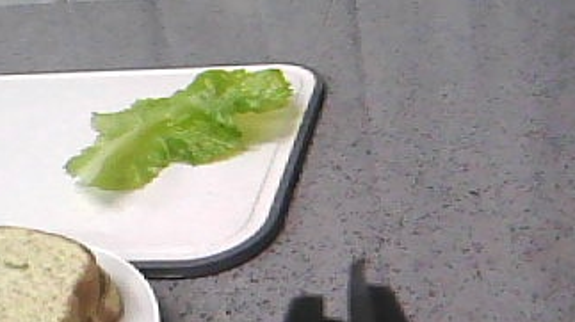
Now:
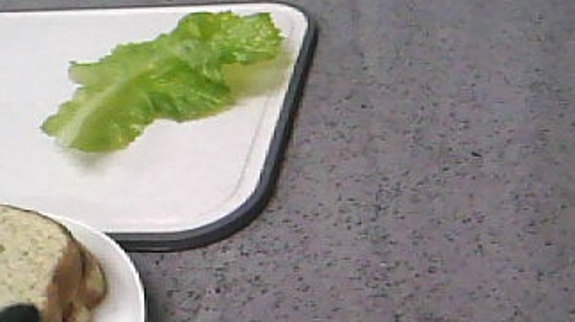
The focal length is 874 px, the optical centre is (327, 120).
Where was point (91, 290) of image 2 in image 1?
[108, 310]
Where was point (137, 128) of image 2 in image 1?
[154, 171]
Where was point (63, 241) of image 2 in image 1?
[84, 258]
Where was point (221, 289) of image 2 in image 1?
[232, 311]
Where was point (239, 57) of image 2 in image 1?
[252, 104]
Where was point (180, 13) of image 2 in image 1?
[196, 72]
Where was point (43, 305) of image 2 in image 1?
[65, 313]
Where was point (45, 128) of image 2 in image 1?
[68, 168]
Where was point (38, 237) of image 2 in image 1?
[61, 256]
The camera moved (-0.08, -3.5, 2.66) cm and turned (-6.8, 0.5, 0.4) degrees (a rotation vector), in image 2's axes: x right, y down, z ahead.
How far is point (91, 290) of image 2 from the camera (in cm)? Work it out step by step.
In image 1: (108, 310)
Lens distortion: small
With the camera's turn undone = (108, 310) rotated by (6.8, -0.5, -0.4) degrees = (105, 205)
Shift in y = 205 − 290 = -85 px
Pixels from centre = 205 − 120 = 85 px
Depth = (focal length × move down − pixels from centre × move ahead) / shift = (874 × (-3.5) − 85 × 2.66) / (-85) = (-3059 − 226.1) / (-85) = -3285.1 / (-85) = 38.6 cm
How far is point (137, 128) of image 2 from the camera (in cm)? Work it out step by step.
In image 1: (154, 171)
Lens distortion: small
With the camera's turn undone = (154, 171) rotated by (6.8, -0.5, -0.4) degrees = (146, 68)
Shift in y = 68 − 128 = -60 px
Pixels from centre = 68 − 120 = -52 px
Depth = (focal length × move down − pixels from centre × move ahead) / shift = (874 × (-3.5) − (-52) × 2.66) / (-60) = (-3059 − (-138.32)) / (-60) = -2920.68 / (-60) = 48.7 cm
